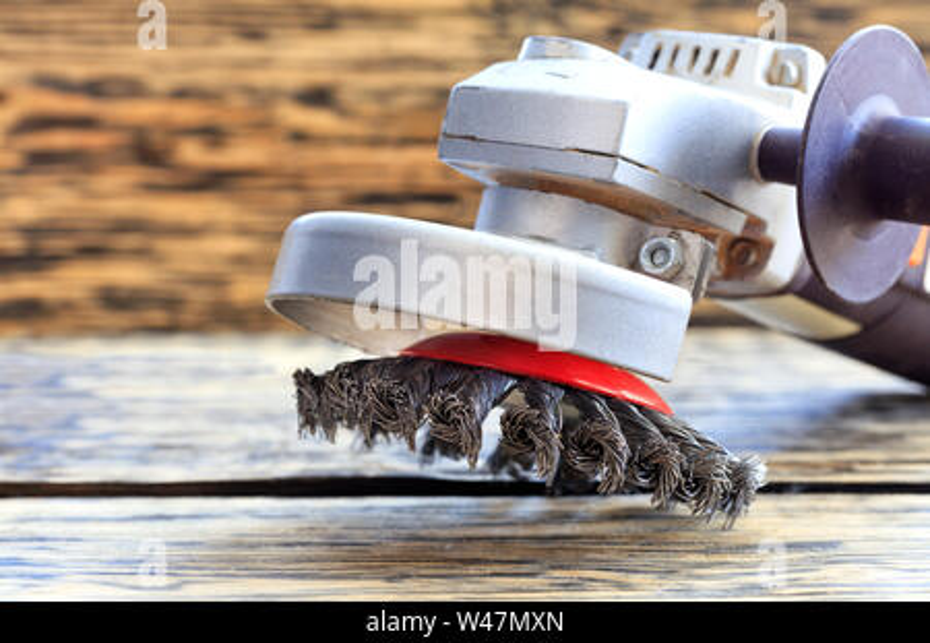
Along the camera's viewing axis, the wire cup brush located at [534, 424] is 0.43 m out.
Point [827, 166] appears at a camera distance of 0.46 m.
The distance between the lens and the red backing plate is 0.44 m.
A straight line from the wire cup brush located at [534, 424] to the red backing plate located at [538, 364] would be 0.02 m long.
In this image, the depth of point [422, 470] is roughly 0.51 m.
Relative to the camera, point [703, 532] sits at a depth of 0.46 m.
